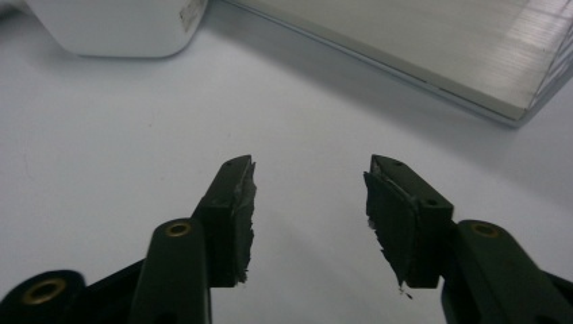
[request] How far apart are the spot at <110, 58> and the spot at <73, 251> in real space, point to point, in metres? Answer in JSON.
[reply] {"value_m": 0.170}
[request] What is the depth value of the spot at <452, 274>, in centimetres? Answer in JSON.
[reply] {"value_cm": 6.7}
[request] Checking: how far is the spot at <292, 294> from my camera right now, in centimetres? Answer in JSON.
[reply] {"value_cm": 14.1}
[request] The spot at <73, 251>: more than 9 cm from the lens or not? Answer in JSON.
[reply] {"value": true}
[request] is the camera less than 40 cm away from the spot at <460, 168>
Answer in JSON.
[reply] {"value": true}
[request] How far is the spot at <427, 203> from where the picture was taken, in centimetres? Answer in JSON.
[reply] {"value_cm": 7.2}
